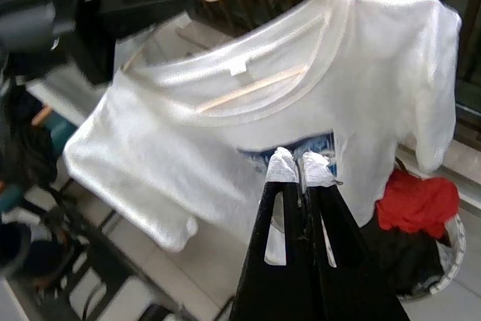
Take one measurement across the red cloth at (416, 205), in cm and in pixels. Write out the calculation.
Actual size ≈ 15.0 cm
Edges: (412, 232), (421, 179)
Size in pixels = √((421 - 412)² + (232 - 179)²) = 54 px
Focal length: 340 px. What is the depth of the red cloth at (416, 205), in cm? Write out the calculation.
Distance from the camera = focal length × actual size / size in pixels = 340 × 15.0 / 54 = 94.4 cm
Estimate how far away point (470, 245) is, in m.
1.18
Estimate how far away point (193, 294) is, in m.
1.39
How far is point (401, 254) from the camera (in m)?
0.94
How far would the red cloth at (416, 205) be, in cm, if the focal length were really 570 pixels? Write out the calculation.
Distance from the camera = focal length × actual size / size in pixels = 570 × 15.0 / 54 = 158.3 cm
